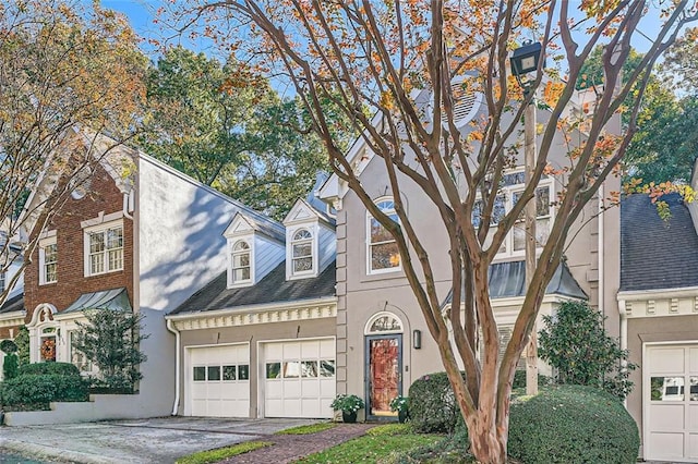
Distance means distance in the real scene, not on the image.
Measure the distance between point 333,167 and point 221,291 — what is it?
13.3 m

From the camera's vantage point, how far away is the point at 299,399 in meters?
17.1

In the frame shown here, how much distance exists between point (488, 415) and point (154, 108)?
9.65 metres

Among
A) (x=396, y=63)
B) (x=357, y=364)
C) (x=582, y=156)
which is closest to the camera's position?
(x=582, y=156)

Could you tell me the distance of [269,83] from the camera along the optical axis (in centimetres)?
923

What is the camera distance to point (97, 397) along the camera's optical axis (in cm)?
1789

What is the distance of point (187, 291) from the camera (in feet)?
66.5

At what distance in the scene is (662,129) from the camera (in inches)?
773

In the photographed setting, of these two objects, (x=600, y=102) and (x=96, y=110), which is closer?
(x=600, y=102)

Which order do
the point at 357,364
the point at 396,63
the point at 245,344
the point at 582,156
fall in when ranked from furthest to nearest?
1. the point at 245,344
2. the point at 357,364
3. the point at 396,63
4. the point at 582,156

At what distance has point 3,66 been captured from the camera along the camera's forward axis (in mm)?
11188

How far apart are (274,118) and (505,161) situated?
315 centimetres

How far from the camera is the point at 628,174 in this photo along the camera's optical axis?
2052 cm

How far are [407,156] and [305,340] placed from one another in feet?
18.1

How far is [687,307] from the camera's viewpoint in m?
11.5

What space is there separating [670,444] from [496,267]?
4.57 meters

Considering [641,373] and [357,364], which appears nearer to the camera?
[641,373]

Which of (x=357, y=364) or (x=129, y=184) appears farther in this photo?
(x=129, y=184)

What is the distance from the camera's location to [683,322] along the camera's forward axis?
11.6 meters

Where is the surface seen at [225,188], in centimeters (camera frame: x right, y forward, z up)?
(-557, 2952, 194)

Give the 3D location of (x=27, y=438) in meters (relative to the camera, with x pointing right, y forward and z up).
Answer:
(-6.72, 13.73, -4.33)

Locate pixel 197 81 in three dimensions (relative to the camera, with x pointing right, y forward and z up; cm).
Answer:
(-588, 2555, 588)

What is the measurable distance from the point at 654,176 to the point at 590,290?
8.93 m
